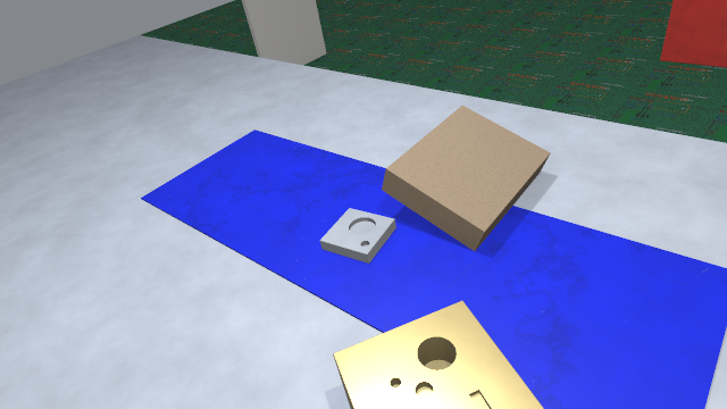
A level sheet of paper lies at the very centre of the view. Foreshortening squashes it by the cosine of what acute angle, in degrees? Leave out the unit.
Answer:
54
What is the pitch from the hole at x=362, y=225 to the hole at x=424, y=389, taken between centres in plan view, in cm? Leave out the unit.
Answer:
25.0
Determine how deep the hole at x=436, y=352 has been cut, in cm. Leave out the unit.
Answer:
2.8
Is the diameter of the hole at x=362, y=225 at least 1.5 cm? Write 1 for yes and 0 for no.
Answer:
1
